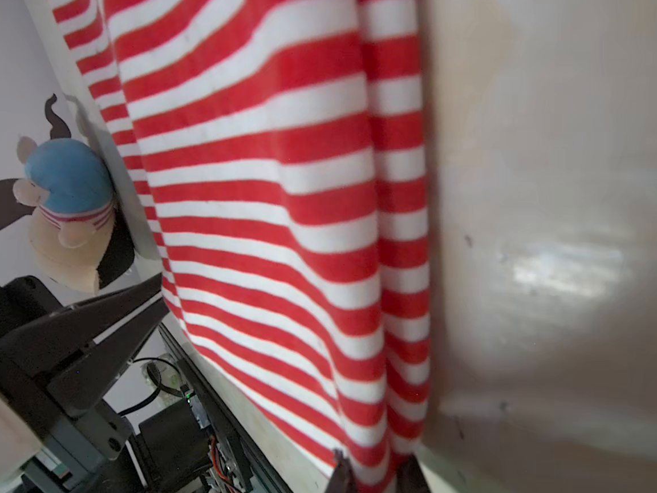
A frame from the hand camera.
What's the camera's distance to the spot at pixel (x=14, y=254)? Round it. 63 centimetres.
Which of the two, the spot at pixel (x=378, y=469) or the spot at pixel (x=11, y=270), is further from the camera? The spot at pixel (x=11, y=270).
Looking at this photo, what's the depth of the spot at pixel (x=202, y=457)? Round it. 42 centimetres.
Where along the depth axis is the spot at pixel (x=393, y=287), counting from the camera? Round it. 7 centimetres.
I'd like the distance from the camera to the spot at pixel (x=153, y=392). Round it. 58 centimetres.
